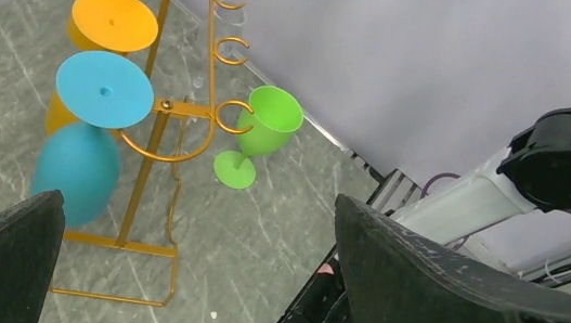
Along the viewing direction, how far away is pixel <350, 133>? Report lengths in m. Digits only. 0.969
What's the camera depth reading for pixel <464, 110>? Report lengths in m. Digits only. 0.830
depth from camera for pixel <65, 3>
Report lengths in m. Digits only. 0.822
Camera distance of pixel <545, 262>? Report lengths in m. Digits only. 0.889
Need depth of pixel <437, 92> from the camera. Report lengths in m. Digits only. 0.836
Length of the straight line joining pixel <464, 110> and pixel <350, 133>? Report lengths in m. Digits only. 0.221
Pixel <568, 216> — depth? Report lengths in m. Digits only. 0.835
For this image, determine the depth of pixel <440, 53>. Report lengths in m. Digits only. 0.798
